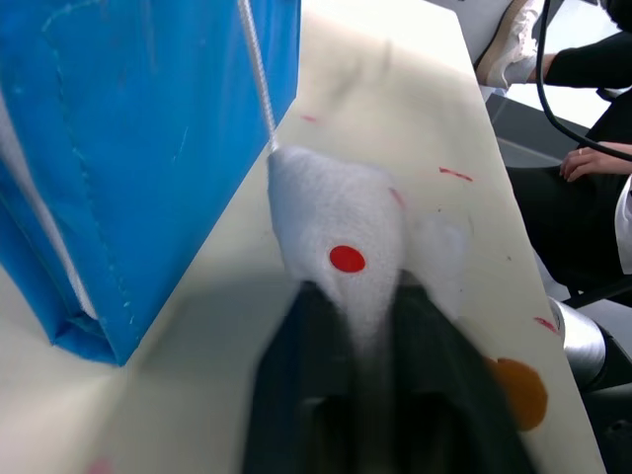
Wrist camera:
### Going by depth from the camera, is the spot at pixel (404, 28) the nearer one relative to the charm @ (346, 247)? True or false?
False

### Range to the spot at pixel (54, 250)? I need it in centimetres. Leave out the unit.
7.4

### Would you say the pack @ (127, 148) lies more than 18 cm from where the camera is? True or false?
False

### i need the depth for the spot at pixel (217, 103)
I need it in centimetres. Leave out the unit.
11.3

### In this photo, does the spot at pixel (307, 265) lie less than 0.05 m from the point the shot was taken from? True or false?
False

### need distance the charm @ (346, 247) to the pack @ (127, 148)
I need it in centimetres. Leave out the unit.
4.7

